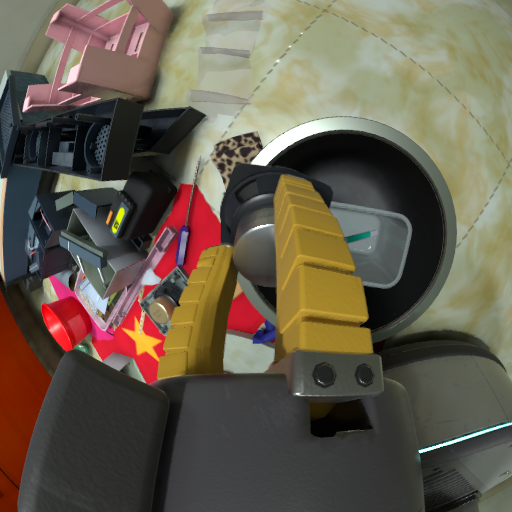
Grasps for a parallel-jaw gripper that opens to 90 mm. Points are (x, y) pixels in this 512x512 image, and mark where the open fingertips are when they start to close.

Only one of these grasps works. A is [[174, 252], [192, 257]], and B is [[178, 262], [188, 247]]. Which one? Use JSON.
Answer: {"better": "A", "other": "too_narrow"}

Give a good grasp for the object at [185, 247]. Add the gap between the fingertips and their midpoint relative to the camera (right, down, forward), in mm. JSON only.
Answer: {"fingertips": [[180, 224], [195, 237]], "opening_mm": 37, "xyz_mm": [-116, -43, 384]}

